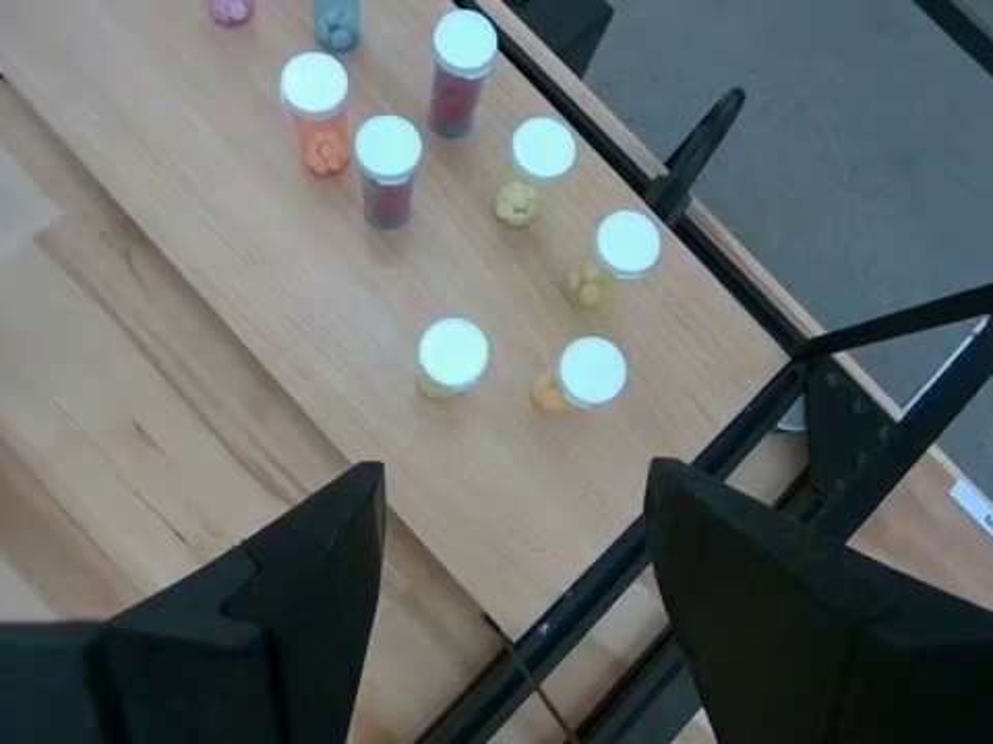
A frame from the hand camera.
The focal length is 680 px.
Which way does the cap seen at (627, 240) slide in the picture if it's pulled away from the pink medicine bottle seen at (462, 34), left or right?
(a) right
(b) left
a

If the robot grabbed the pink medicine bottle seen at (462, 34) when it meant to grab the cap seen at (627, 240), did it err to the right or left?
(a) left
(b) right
a

